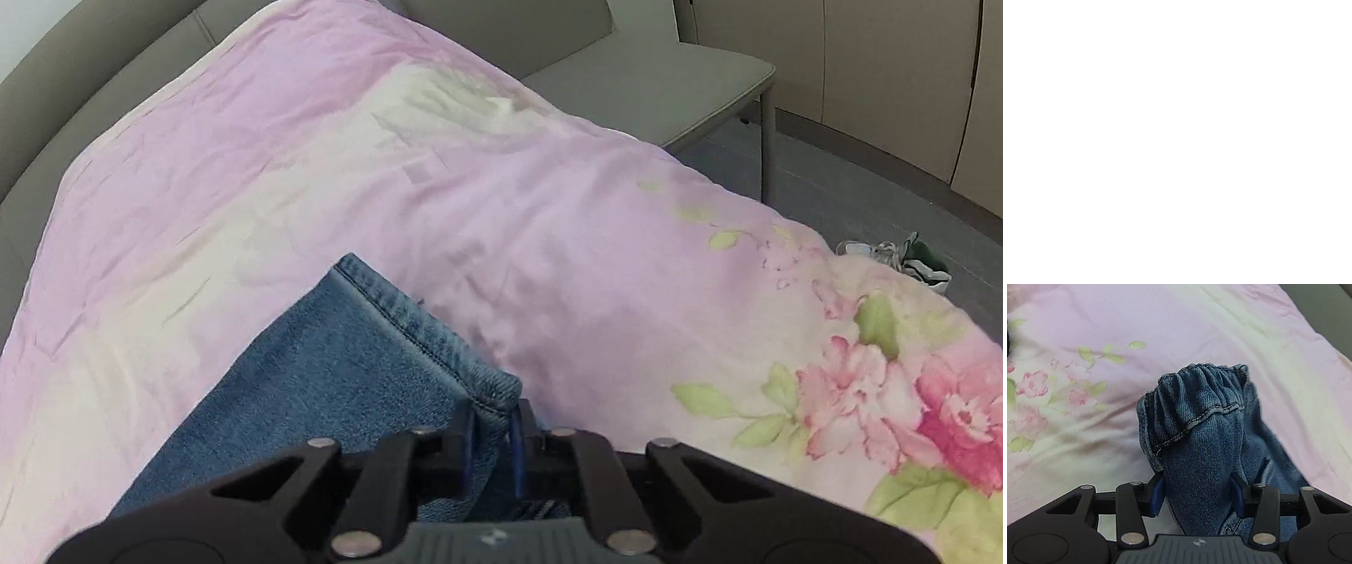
The range from the camera to pixel 1025,510 is 13.4 centimetres.
Of pixel 1047,361 and the pink floral quilt at pixel 1168,310, the lower depth value goes to pixel 1047,361.
The scene depth at pixel 1228,335 is 39.3 centimetres.
Comparing how far pixel 1327,411 and pixel 1039,422 are from the camera, the farther is pixel 1327,411.
Pixel 1069,502 appears at a camera distance of 8.5 centimetres.
